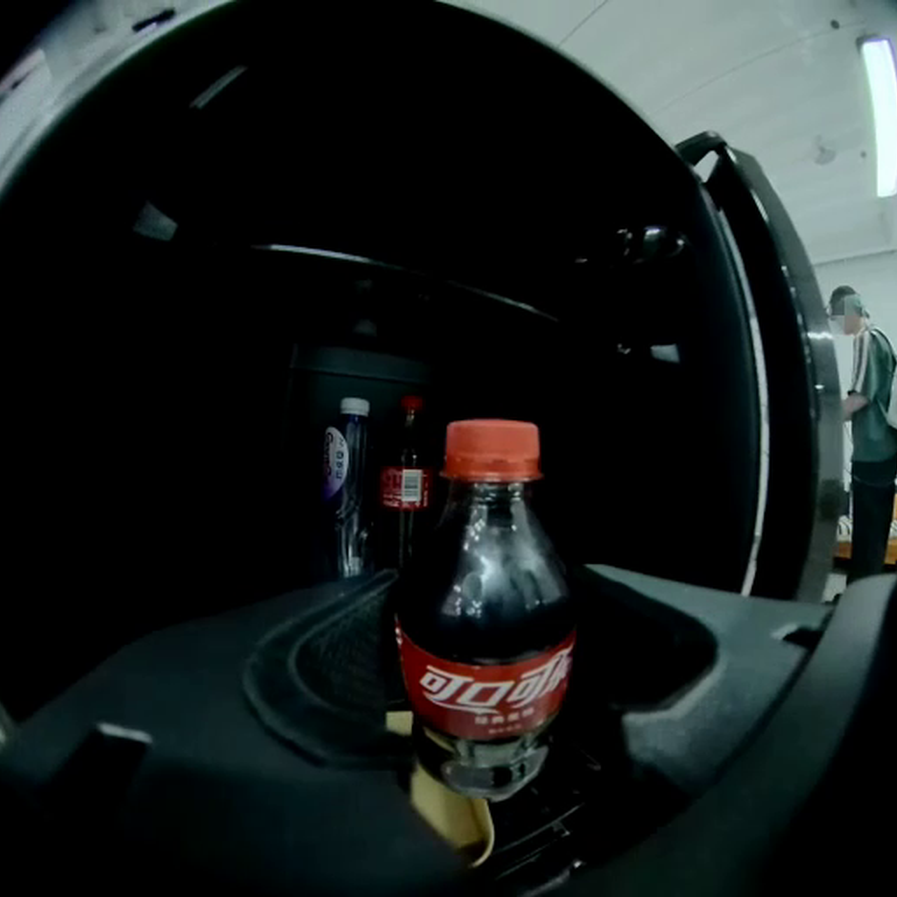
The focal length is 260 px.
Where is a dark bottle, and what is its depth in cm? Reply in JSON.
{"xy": [405, 475], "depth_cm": 27.5}
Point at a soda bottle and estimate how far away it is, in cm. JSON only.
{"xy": [482, 603], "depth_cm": 8.4}
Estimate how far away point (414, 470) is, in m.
0.280
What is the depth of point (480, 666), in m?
0.079
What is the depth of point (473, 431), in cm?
10.0
